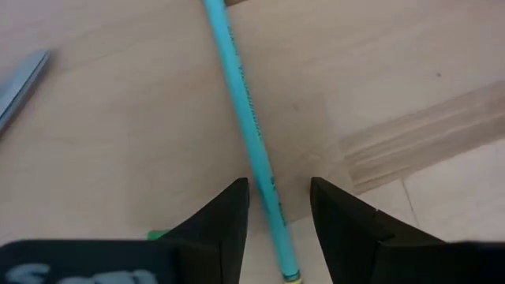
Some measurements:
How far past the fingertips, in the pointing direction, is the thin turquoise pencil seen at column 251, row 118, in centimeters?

0.6 cm

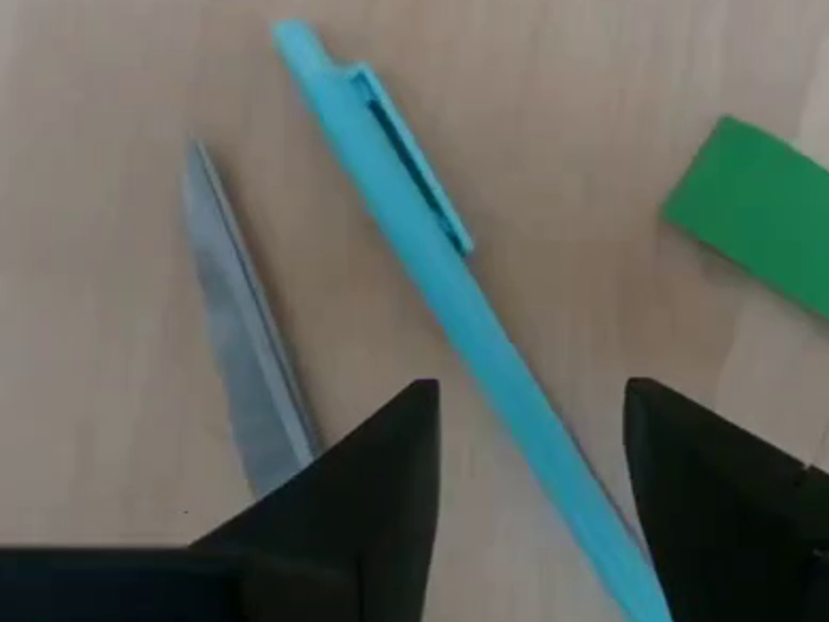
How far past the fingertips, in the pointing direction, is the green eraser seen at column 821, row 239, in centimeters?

1.4 cm

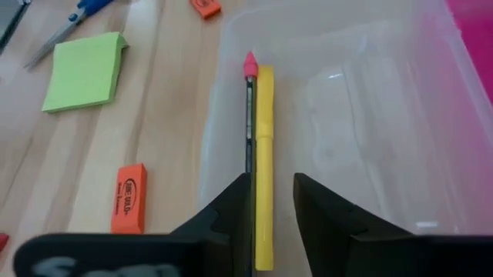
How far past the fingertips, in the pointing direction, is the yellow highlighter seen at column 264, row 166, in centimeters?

4.1 cm

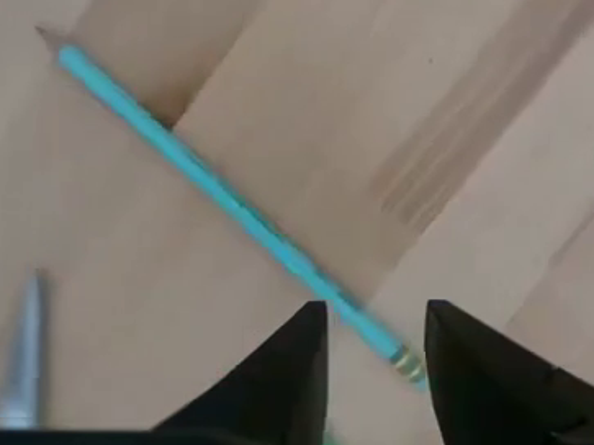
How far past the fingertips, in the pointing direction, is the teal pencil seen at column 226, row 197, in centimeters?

8.5 cm

